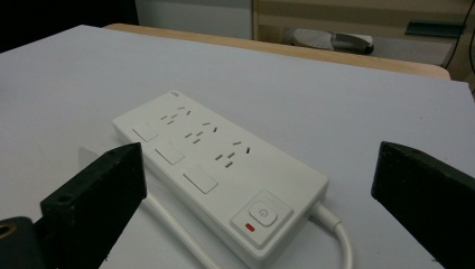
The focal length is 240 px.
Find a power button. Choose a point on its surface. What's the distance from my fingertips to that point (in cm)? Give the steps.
Where the fingertips would meet: pixel (256, 148), depth ≈ 11.2 cm
Power button: pixel (264, 215), depth ≈ 16.5 cm
Ahead = object depth − fingertip depth = 16.5 − 11.2 = 5.3 cm
Right of the fingertips ≈ 1.0 cm
Down from the fingertips ≈ 4.9 cm
Total distance = √(ahead² + right² + down²) = √(5.3² + 1.0² + 4.9²) = 7.3 cm
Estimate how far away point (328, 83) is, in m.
0.341
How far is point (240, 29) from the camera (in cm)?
148.0
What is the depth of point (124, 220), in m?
0.079
